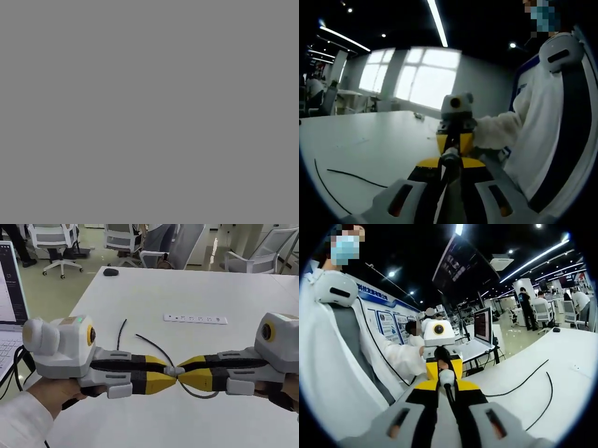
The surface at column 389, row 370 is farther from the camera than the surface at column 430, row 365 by 0.1 m.
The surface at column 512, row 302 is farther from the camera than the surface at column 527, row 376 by 4.1 m.
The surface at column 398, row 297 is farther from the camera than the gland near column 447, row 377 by 2.8 m.
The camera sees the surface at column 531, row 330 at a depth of 2.6 m.
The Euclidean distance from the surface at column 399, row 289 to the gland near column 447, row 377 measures 3.6 m.
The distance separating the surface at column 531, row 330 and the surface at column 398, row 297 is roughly 4.8 m.
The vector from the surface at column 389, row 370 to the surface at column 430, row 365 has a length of 0.2 m.
